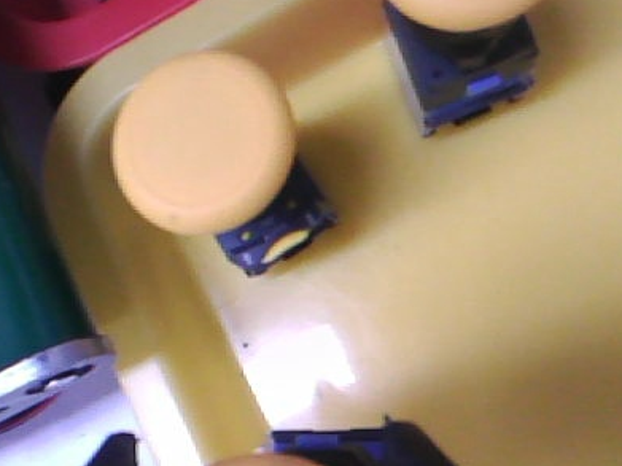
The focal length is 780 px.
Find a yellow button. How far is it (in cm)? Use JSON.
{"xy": [206, 131], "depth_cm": 15.7}
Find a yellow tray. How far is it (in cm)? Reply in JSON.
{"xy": [538, 285], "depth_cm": 21.3}
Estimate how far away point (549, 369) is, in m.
0.209
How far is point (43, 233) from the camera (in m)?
0.178
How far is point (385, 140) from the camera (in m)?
0.226
